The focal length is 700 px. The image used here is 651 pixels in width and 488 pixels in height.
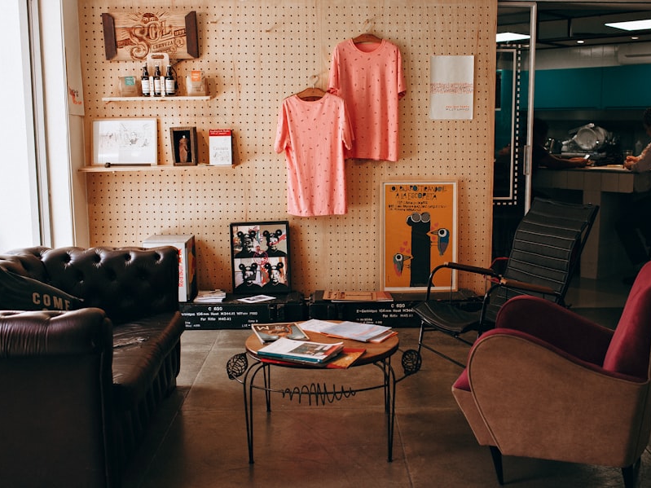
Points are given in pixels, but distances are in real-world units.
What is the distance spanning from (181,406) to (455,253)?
263cm

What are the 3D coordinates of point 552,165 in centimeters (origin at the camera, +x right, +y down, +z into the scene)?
(229, -79, 699)

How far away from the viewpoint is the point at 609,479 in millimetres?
2971

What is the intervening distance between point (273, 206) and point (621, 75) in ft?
20.3

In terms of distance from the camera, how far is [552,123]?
10473 millimetres

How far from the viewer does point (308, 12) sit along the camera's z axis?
17.4 ft

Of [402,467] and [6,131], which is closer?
[402,467]

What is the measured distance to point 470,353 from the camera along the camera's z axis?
271cm

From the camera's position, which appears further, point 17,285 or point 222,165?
point 222,165

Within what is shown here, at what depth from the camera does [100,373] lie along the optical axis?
267 centimetres

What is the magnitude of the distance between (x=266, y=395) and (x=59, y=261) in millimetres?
1383

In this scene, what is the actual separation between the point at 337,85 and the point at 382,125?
17.9 inches

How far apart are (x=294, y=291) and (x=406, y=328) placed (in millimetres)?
945

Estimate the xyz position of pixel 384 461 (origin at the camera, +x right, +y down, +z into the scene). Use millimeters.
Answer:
(271, 991, 3168)

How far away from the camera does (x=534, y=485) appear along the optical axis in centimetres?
291

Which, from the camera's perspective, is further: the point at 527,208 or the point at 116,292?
the point at 527,208

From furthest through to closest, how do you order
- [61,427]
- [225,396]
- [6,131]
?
1. [6,131]
2. [225,396]
3. [61,427]

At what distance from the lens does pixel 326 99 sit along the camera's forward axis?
5245mm

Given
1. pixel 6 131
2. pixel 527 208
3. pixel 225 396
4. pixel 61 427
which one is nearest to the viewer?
pixel 61 427

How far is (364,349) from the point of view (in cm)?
320

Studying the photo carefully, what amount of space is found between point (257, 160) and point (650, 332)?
3531mm

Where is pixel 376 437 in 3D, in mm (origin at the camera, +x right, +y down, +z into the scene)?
(253, 952, 3417)

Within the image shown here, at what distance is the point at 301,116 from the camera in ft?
17.3
